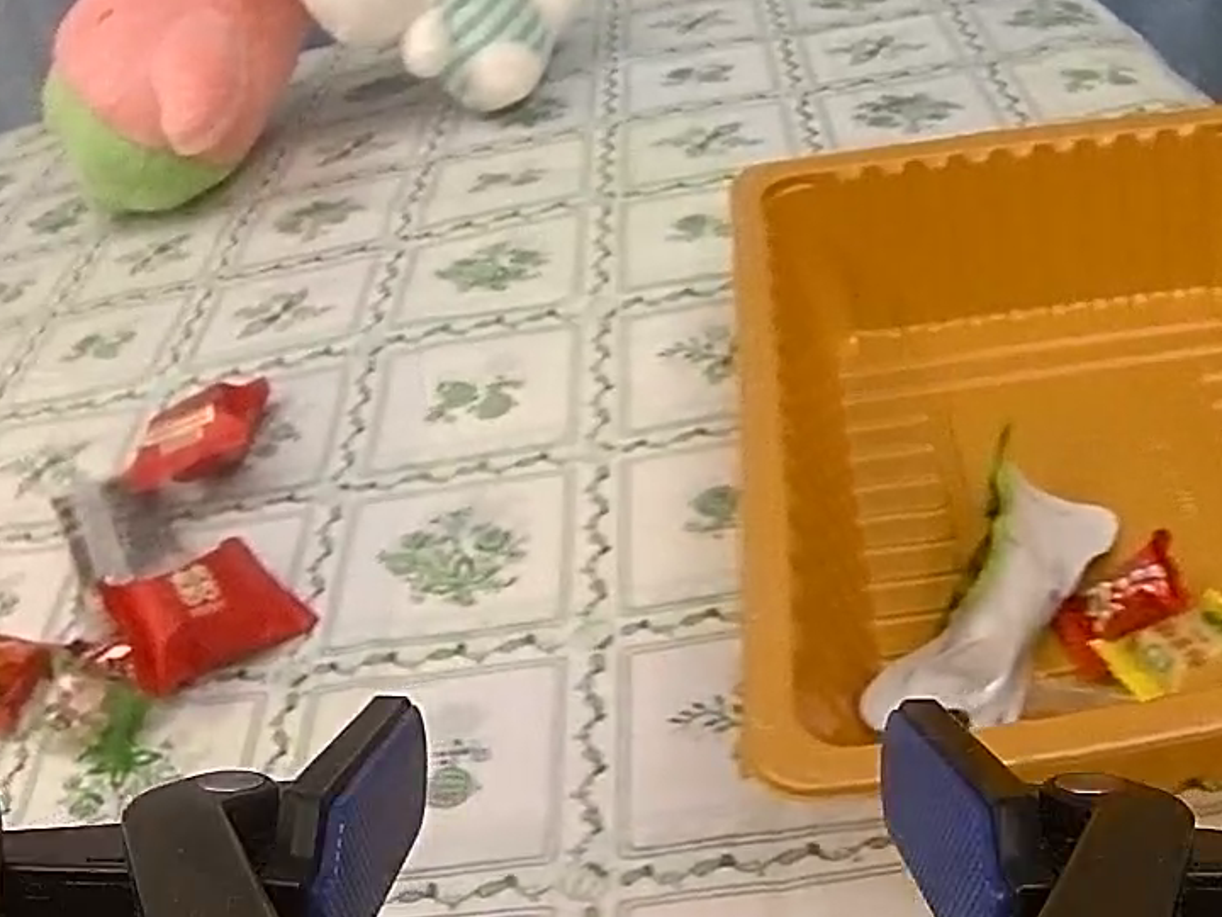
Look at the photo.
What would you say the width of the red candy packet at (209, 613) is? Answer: 1.4 inches
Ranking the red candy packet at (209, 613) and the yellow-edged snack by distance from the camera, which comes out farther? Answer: the red candy packet
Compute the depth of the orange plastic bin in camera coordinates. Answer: 17.5 inches
